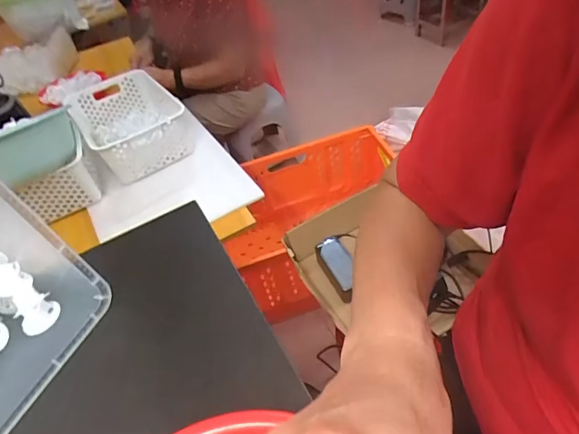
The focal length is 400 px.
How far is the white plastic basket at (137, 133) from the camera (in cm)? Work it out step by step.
Opposite edges: (89, 147), (180, 101)
Real size ≈ 24.9 cm
Size in pixels = √((180 − 89)² + (147 − 101)²) = 102 px
Distance from the camera = focal length × real size / size in pixels = 400 × 24.9 / 102 = 97.6 cm
